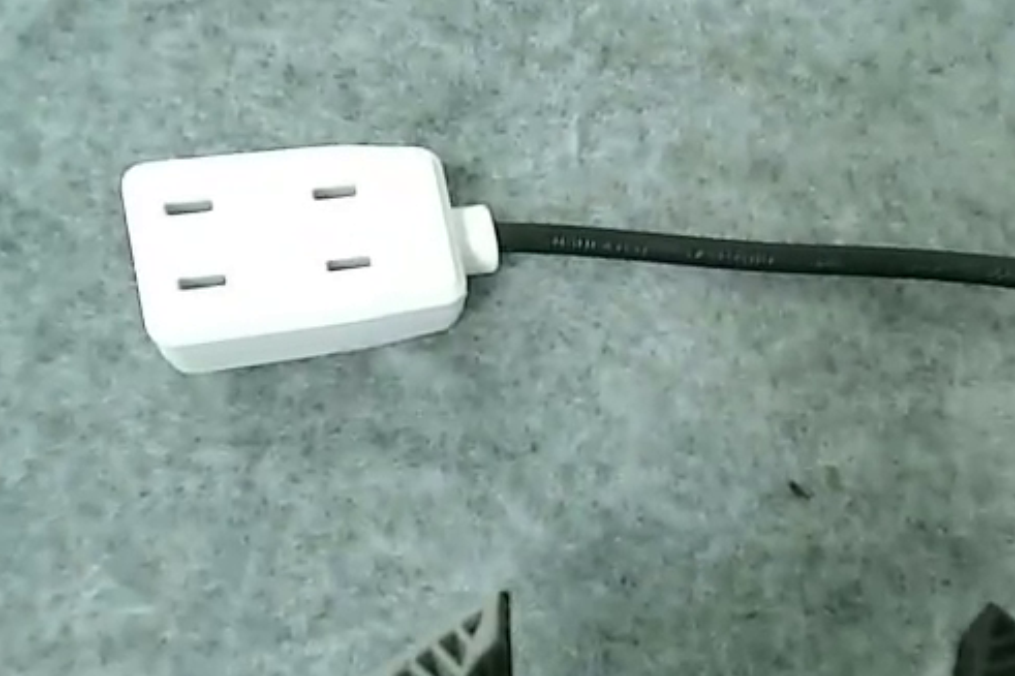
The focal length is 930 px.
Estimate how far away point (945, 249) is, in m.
0.18
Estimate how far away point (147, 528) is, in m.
0.16
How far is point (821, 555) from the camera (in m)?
0.17
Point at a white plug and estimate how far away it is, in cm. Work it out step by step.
Pixel: (286, 253)
Edge pixels: (136, 271), (493, 227)
Span in pixels = √((493 - 136)² + (271 - 227)²) = 360 px
Physical span ≈ 5.6 cm
Depth = focal length · physical span / span in pixels = 930 · 5.6 / 360 = 14.5 cm
